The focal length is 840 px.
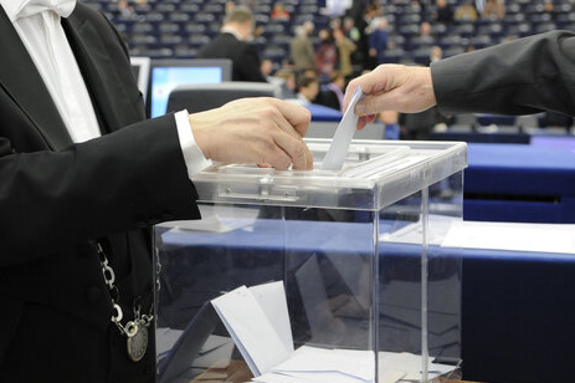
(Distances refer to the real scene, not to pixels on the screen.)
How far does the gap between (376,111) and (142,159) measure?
433 millimetres

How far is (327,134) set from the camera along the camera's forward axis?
9.63 ft

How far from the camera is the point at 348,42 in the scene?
1227 centimetres

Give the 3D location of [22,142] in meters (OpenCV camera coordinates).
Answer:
(-0.37, -0.07, 1.17)

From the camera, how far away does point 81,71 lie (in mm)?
1438

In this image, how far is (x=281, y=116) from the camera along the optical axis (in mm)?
1051

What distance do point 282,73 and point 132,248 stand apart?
27.0ft

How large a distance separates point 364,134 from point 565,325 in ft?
5.00

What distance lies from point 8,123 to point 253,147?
0.37m

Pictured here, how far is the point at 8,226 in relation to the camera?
1.04m

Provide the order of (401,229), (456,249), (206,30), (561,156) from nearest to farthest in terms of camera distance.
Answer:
(401,229) < (456,249) < (561,156) < (206,30)

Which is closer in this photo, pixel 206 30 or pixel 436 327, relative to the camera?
pixel 436 327

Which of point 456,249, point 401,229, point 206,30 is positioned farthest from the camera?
point 206,30

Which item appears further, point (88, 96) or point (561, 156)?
point (561, 156)

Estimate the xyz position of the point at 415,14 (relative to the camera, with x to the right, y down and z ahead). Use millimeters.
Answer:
(2368, -3276, 15499)

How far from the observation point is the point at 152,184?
102 centimetres

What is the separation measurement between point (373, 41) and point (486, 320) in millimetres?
11847

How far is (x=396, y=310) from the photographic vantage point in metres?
1.01

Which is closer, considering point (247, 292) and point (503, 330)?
point (247, 292)

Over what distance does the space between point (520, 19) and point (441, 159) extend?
14318 mm

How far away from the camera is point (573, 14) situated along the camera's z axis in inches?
570

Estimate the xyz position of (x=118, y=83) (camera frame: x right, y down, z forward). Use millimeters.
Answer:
(-298, -190, 1480)

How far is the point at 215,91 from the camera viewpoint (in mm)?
2693
